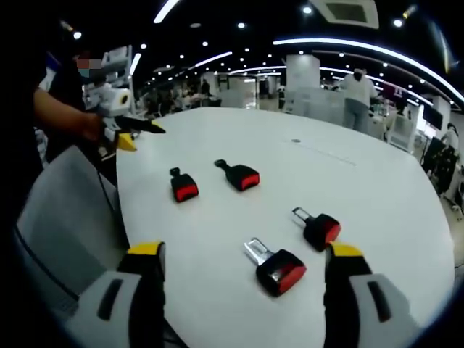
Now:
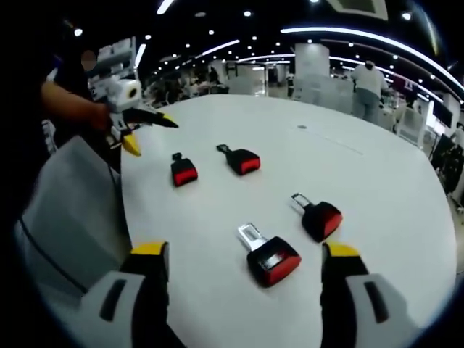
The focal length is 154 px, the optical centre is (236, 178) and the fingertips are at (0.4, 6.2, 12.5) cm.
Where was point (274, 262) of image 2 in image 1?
[282, 274]
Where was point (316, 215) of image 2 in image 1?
[317, 227]
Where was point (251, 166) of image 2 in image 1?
[251, 182]
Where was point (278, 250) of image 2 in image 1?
[285, 262]
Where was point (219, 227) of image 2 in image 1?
[225, 243]
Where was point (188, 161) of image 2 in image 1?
[187, 176]
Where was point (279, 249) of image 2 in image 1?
[286, 261]
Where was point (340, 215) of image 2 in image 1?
[338, 226]
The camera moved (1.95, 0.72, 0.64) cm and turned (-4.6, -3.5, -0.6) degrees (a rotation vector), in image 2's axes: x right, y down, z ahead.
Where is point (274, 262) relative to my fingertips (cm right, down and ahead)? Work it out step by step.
In image 1: (282, 274)
Lens distortion: too large to triangulate
Depth by eye ≈ 13.7 cm
Right of the camera ≈ 3.8 cm
Down from the camera ≈ 8.7 cm
From the fingertips = (right, down, depth) - fingertips = (3.8, 8.7, 13.7) - (0.4, 6.2, 12.5) = (3.4, 2.5, 1.2) cm
Would closing now pinch that exact spot? no
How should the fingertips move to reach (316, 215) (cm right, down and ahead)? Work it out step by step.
In image 1: (317, 227)
Lens distortion: too large to triangulate
Depth by eye ≈ 18.2 cm
Right of the camera ≈ 10.7 cm
Down from the camera ≈ 5.0 cm
From the fingertips = (right, down, depth) - fingertips = (10.7, 5.0, 18.2) - (0.4, 6.2, 12.5) = (10.3, -1.2, 5.7) cm
Would closing now pinch that exact spot? no
